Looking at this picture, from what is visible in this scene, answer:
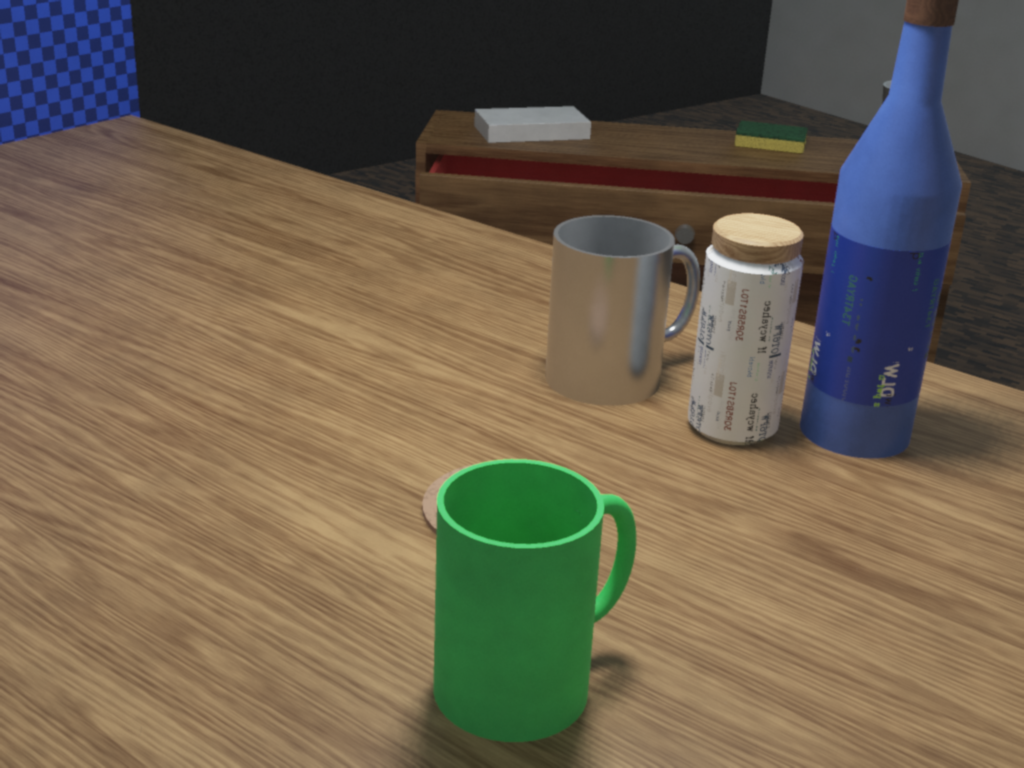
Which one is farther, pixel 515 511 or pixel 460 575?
pixel 515 511

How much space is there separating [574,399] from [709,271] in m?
0.15

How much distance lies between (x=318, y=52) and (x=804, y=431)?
9.641 feet

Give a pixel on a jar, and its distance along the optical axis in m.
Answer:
(745,328), 0.858 m

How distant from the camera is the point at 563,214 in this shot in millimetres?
1871

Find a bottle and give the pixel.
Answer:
(887, 255)

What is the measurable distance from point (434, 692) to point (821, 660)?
206mm

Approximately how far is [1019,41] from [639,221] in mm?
3481

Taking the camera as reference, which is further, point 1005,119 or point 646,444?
point 1005,119

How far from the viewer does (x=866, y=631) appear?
28.41 inches

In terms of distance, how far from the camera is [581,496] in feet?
2.10

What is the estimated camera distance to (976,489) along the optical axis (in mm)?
864

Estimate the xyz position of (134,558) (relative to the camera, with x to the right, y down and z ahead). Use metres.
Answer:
(-0.216, 0.100, 0.754)

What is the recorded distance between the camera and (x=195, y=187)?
52.68 inches

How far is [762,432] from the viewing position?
0.90m

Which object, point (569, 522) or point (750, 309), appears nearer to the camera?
point (569, 522)

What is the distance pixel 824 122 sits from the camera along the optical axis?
451.2cm

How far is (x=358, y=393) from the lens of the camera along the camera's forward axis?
0.95m

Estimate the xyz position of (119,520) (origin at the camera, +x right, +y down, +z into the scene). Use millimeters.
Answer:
(-235, 82, 788)
